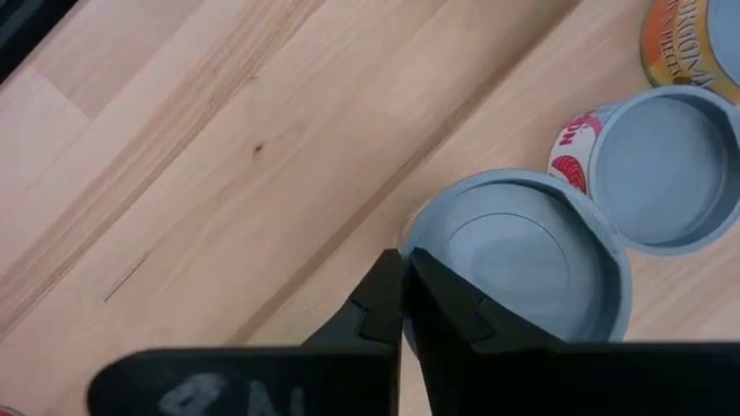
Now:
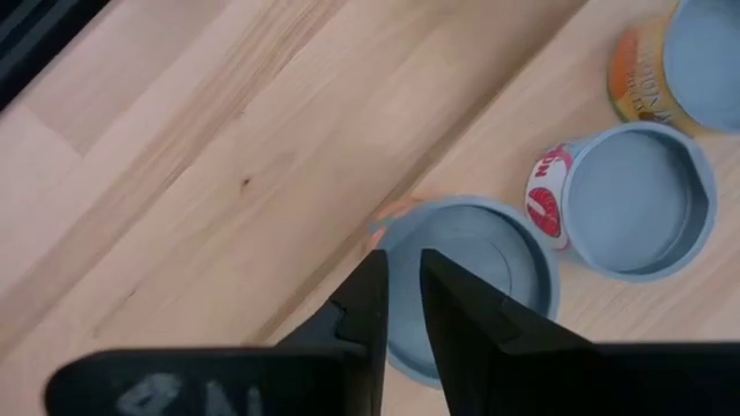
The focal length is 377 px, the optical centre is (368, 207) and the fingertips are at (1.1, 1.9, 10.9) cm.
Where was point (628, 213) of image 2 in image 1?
[658, 183]
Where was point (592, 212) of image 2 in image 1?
[620, 181]
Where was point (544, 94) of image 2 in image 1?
[572, 57]
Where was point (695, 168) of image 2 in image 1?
[734, 134]
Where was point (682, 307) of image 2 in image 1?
[709, 284]
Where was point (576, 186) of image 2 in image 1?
[604, 155]
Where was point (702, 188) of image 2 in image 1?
[739, 157]
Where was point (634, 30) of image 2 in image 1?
out of view
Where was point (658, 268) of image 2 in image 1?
[688, 240]
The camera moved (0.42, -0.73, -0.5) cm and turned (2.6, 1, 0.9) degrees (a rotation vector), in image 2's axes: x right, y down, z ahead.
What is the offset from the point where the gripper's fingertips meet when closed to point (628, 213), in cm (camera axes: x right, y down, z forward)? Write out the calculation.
Same point in image 1: (658, 183)
Lens distortion: small
With the camera's turn undone = (658, 183) rotated by (-2.6, -1, -0.9) degrees = (647, 196)
Shift in x = 647 − 628 = 19 px
Pixels from centre = 647 − 368 = 279 px
Depth = (focal length × move right − pixels from centre × move ahead) ÷ shift = (377 × 0.42 − 279 × (-0.5)) ÷ 19 = (158.34 − (-139.5)) ÷ 19 = 297.84 ÷ 19 = 15.7 cm
Right of the camera ≈ 11.0 cm
Down from the camera ≈ 0.2 cm
Offset = (right, down, depth) − fingertips = (11.0, 0.2, 15.7) − (1.1, 1.9, 10.9) = (9.9, -1.7, 4.8) cm
Would the fingertips close on that exact spot? no
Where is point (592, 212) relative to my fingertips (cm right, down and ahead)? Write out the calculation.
Same point in image 1: (620, 181)
Lens distortion: small
With the camera's turn undone = (620, 181) rotated by (-2.6, -1, -0.9) degrees = (610, 194)
Shift in x = 610 − 592 = 18 px
Pixels from centre = 610 − 368 = 242 px
Depth = (focal length × move right − pixels from centre × move ahead) ÷ shift = (377 × 0.42 − 242 × (-0.5)) ÷ 18 = (158.34 − (-121)) ÷ 18 = 279.34 ÷ 18 = 15.5 cm
Right of the camera = (x − centre x) × depth ÷ focal length = (592 − 368) × 15.5 ÷ 377 = 9.2 cm
Down from the camera = (y − centre y) × depth ÷ focal length = (212 − 207) × 15.5 ÷ 377 = 0.2 cm
Offset = (right, down, depth) − fingertips = (9.2, 0.2, 15.5) − (1.1, 1.9, 10.9) = (8.1, -1.7, 4.6) cm
Would the fingertips close on that exact spot? no
